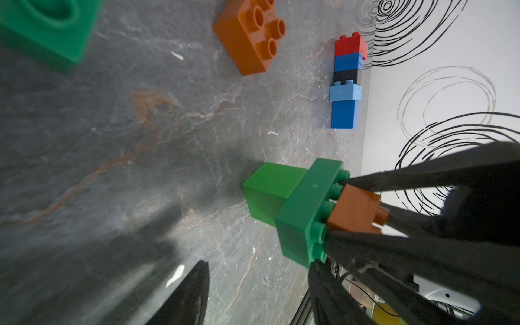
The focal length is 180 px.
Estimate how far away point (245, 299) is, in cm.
15.4
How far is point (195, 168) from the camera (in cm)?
10.0
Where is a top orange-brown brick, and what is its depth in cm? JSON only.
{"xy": [248, 27], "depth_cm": 9.4}
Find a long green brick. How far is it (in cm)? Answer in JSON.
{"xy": [300, 220], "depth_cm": 9.4}
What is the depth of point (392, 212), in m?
0.116
